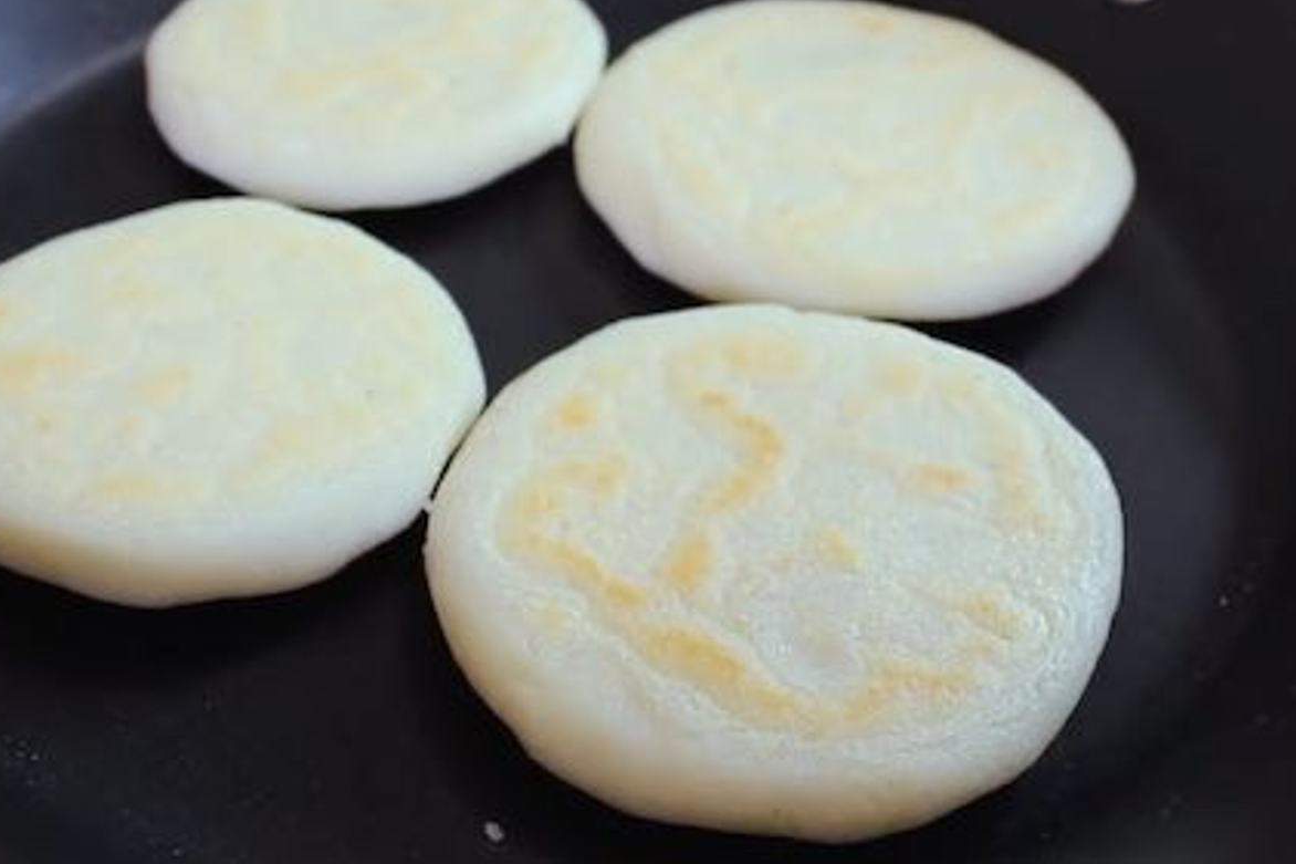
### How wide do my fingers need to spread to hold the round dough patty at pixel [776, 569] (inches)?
3.9 inches

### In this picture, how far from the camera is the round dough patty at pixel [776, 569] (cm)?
40.4 centimeters

